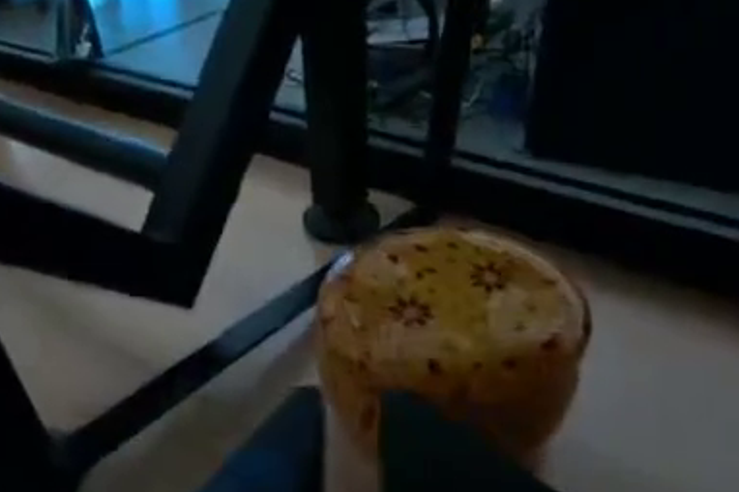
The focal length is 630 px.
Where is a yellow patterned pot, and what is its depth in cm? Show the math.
Location: (453, 314)
Opposite edges: (319, 333), (581, 354)
Size in the image = √((581 - 319)² + (354 - 333)²) = 263 px
Actual size ≈ 5.6 cm
Distance from the camera = focal length · actual size / size in the image = 630 · 5.6 / 263 = 13.4 cm
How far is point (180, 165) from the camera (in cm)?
17.2
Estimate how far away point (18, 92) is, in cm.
38.7
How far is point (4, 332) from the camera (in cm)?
21.8
